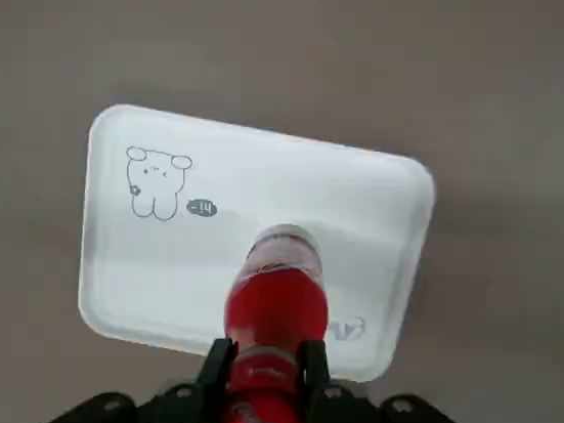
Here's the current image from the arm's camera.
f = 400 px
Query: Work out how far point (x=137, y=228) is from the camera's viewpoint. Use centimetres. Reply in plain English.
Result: Around 37.1 cm.
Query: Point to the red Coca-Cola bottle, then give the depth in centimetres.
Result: (x=274, y=318), 16.9 cm
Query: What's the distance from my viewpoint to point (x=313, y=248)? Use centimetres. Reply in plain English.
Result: Roughly 31.5 cm.
